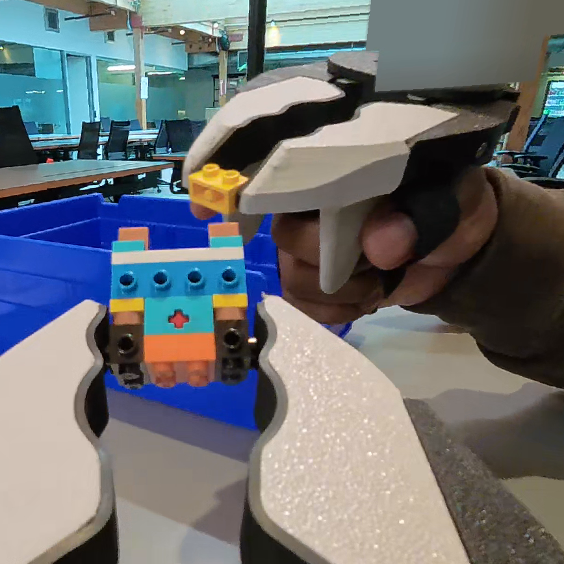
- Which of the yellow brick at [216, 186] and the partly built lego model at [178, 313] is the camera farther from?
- The yellow brick.
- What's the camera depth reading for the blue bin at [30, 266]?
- Around 330 millimeters.
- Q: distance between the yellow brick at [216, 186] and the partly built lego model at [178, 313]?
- Around 50 millimeters.
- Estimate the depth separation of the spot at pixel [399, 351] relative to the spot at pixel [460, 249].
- Around 202 millimeters.
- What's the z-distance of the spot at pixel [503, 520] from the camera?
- Around 75 millimeters.
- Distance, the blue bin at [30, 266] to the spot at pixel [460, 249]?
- Around 257 millimeters.
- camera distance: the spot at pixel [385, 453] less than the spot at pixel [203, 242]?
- Yes.
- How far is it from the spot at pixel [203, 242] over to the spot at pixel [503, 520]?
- Around 449 millimeters.
